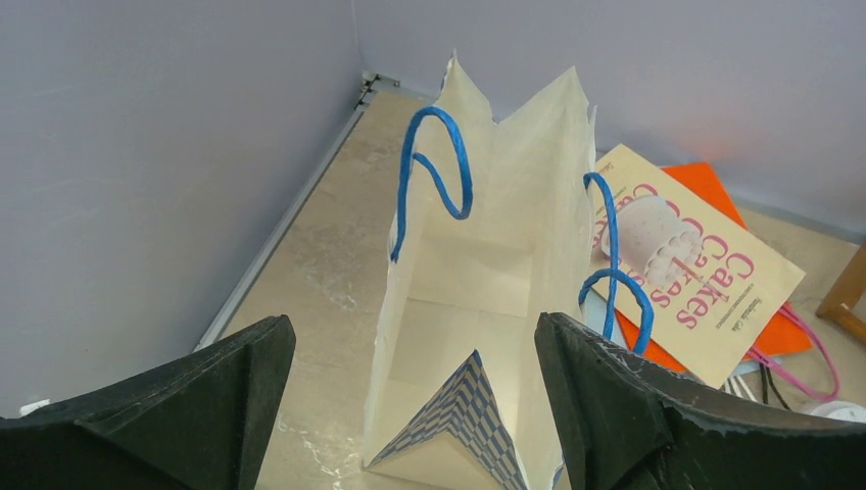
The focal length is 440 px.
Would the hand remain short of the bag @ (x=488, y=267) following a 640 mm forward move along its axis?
no

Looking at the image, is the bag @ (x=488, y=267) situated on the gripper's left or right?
right

